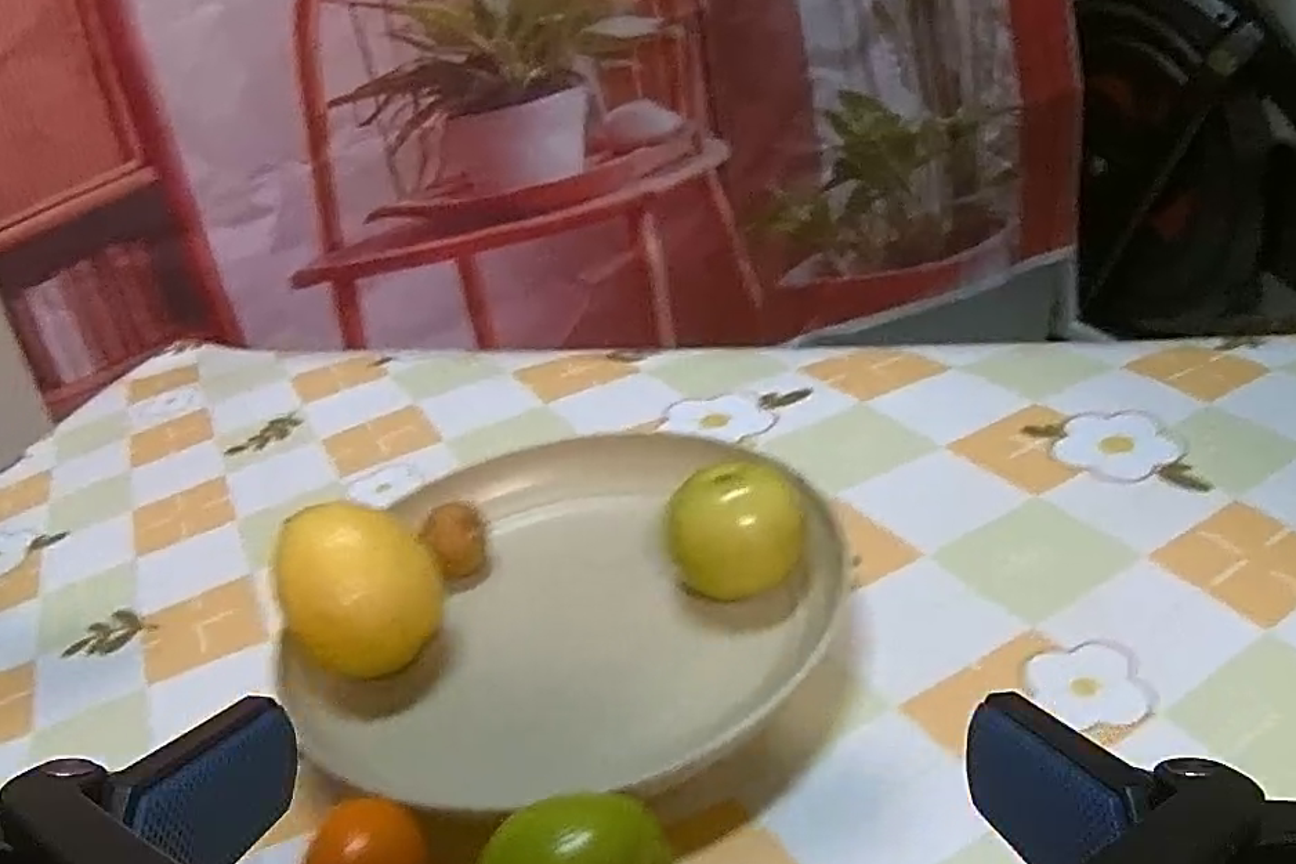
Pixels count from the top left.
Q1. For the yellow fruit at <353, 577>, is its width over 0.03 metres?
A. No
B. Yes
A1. B. Yes

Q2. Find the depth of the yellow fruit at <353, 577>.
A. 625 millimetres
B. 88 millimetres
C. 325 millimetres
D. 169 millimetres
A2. C. 325 millimetres

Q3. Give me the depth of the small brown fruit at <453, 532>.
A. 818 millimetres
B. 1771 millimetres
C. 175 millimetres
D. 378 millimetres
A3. D. 378 millimetres

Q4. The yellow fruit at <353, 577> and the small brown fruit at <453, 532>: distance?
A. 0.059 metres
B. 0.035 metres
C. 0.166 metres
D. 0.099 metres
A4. A. 0.059 metres

